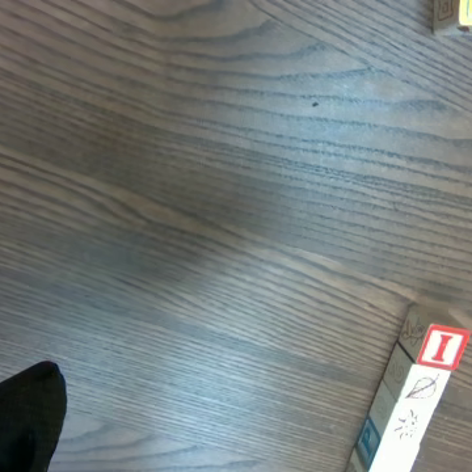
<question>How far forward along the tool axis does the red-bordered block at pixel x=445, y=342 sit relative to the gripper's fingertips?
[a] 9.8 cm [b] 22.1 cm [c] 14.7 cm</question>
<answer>[c] 14.7 cm</answer>
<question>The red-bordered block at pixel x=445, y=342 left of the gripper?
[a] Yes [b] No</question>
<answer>[b] No</answer>
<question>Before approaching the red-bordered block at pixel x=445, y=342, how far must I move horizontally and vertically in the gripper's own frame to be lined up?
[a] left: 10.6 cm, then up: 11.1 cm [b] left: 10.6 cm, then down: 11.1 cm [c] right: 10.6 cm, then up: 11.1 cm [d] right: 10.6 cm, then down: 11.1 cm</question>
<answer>[d] right: 10.6 cm, then down: 11.1 cm</answer>
